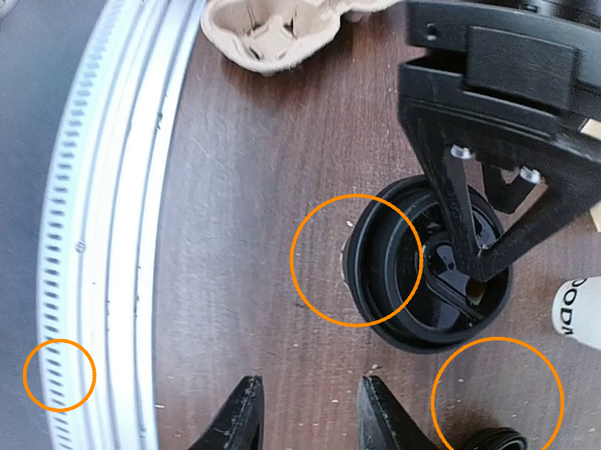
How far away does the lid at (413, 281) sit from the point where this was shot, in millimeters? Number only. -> 129
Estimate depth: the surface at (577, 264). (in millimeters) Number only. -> 267
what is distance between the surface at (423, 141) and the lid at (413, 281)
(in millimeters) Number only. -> 64
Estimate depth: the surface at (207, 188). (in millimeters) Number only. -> 249
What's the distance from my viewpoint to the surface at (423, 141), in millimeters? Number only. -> 92
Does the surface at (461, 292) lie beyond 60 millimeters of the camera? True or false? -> True.
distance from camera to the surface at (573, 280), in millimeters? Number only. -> 258
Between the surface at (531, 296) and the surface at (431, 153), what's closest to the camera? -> surface at (431, 153)
